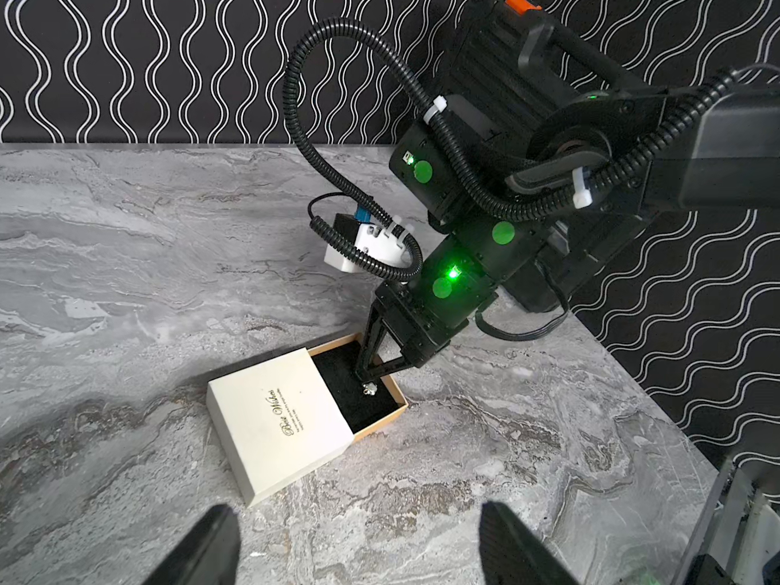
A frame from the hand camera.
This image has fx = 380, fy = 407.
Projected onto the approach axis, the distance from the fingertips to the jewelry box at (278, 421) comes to 7.0 in.
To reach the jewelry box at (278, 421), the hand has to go left.
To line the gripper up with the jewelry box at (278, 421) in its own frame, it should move 2.6 in to the left and 5.0 in down.
